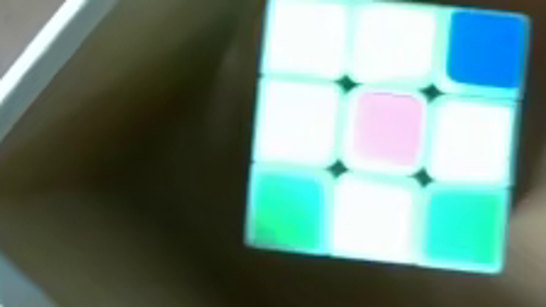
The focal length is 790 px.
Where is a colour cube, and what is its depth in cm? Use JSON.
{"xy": [388, 88], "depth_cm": 17.1}
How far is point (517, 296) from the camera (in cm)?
22.4
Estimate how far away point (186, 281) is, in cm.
20.7
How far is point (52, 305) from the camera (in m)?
0.138
